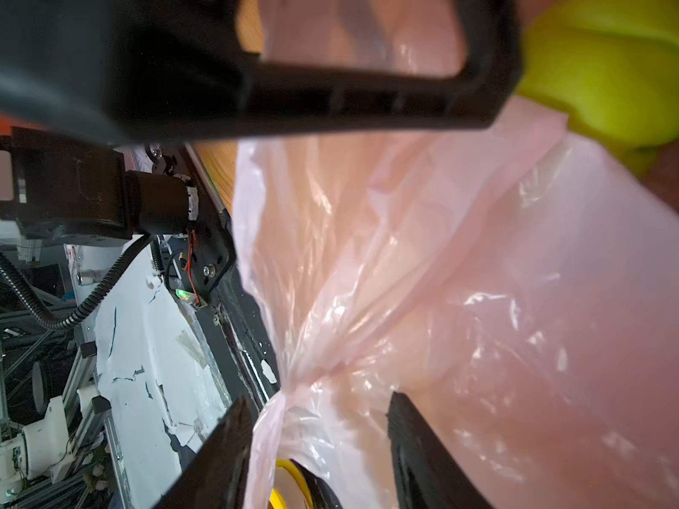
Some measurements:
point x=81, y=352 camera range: 57.9 cm
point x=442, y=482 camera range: 6.4 cm
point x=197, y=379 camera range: 34.5 cm
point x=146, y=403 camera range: 44.0 cm
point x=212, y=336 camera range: 32.1 cm
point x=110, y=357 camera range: 54.0 cm
